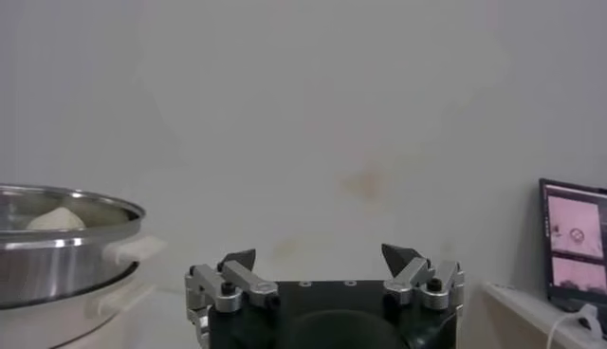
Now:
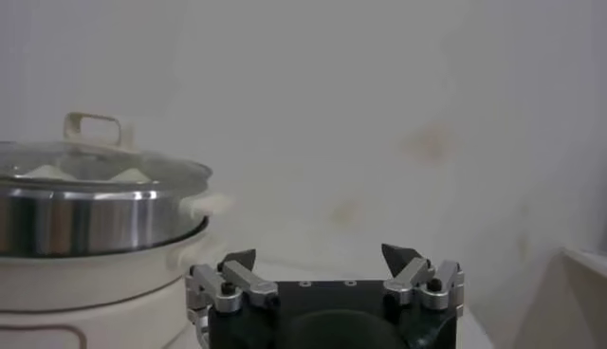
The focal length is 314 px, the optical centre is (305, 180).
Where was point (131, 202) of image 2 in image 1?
[50, 250]
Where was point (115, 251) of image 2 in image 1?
[26, 303]
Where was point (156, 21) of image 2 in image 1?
[105, 58]
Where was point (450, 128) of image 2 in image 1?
[382, 173]
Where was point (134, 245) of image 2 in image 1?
[51, 294]
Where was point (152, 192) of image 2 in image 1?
[76, 239]
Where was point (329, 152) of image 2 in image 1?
[272, 192]
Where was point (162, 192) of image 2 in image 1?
[87, 238]
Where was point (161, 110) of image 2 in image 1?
[104, 145]
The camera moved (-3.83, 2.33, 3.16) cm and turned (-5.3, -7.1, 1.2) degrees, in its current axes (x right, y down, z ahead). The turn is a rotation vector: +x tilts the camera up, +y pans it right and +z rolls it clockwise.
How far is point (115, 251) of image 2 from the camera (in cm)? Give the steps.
Same point in image 1: (26, 303)
Lens distortion: small
Corrected for the turn = (26, 303) rotated by (5.3, 7.1, -1.2) degrees = (98, 266)
Disparity in x = 98 - 115 = -17 px
Pixels from centre = 98 - 305 = -207 px
Depth = (focal length * move right - pixels from centre * move ahead) / disparity = (314 * (-3.83) - (-207) * 3.16) / (-17) = (-1202.62 - (-654.12)) / (-17) = -548.5 / (-17) = 32.3 cm
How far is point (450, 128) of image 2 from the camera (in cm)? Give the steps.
Same point in image 1: (382, 173)
Lens distortion: small
Corrected for the turn = (382, 173) rotated by (5.3, 7.1, -1.2) degrees = (425, 141)
Disparity in x = 425 - 450 = -25 px
Pixels from centre = 425 - 305 = 120 px
Depth = (focal length * move right - pixels from centre * move ahead) / disparity = (314 * (-3.83) - 120 * 3.16) / (-25) = (-1202.62 - 379.2) / (-25) = -1581.82 / (-25) = 63.3 cm
